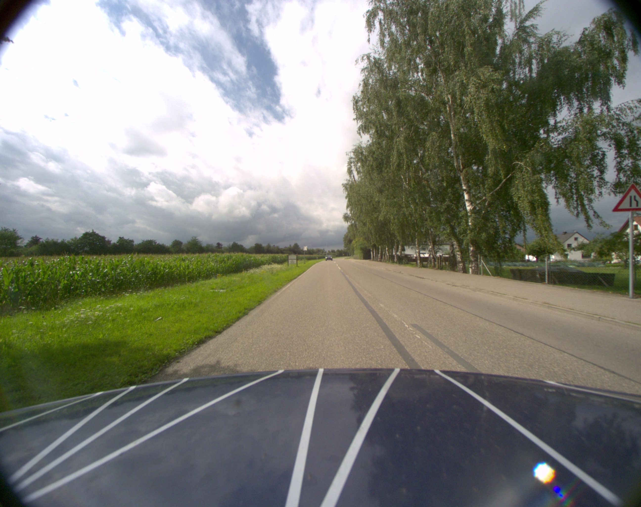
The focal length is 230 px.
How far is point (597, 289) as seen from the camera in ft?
33.9

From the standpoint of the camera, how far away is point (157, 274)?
11.8 meters

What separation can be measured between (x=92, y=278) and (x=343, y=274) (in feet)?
44.9

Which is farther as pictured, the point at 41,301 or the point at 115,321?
the point at 41,301

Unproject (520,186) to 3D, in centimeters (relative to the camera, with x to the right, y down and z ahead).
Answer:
(786, -272, 889)

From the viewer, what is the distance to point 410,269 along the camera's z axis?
64.3 feet

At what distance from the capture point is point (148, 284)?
11287 mm

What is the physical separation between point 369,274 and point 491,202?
8890 millimetres

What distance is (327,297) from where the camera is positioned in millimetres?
8774

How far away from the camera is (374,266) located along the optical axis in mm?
25592

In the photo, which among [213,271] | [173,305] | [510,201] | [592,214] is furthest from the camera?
[213,271]

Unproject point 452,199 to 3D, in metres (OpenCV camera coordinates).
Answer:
(7.73, -3.30, 13.30)

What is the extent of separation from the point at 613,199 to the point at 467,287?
5.42 metres

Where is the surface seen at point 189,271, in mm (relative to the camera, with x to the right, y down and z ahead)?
(-8305, 990, 14162)

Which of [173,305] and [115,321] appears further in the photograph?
[173,305]

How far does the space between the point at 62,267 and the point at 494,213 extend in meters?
20.2

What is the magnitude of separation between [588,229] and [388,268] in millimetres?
14279

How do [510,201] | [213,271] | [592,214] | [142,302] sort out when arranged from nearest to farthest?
[142,302]
[592,214]
[510,201]
[213,271]

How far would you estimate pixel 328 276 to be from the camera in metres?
16.3

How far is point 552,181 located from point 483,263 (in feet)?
15.4

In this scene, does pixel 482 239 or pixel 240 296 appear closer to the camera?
pixel 240 296

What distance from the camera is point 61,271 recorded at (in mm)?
8235

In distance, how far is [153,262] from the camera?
12.4m
